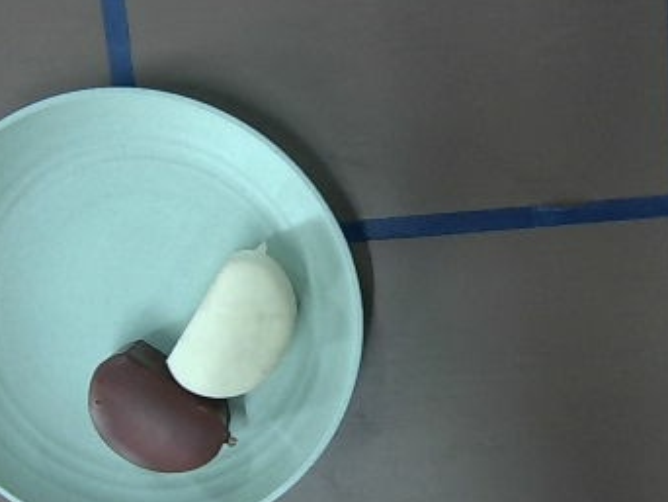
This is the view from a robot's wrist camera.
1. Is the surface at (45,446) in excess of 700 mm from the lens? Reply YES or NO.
NO
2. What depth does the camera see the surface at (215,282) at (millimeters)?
380
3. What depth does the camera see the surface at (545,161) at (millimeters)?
398
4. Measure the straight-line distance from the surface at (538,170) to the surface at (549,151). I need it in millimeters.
10
